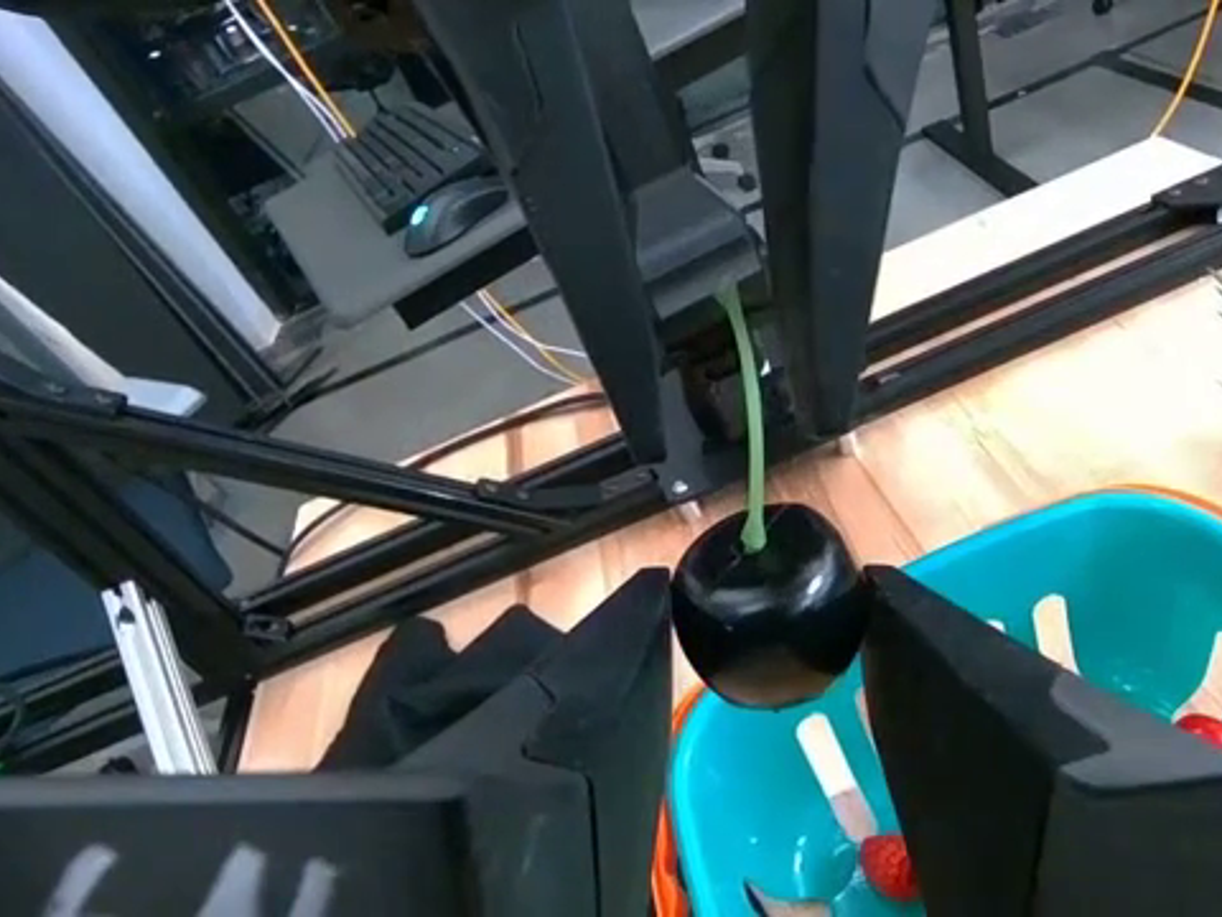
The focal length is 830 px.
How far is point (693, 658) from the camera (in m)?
0.101
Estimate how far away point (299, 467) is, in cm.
45.4
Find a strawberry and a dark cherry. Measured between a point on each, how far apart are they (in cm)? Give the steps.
Strawberry: at (882, 854), depth ≈ 31.4 cm
Dark cherry: at (770, 607), depth ≈ 9.3 cm
Offset in the image plane ≈ 14.7 cm
Depth offset = 31.4 − 9.3 = 22.1 cm
Straight-line distance = √(offset in the image plane² + depth offset²) = √(14.7² + 22.1²) = 26.5 cm
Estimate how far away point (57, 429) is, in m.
0.405
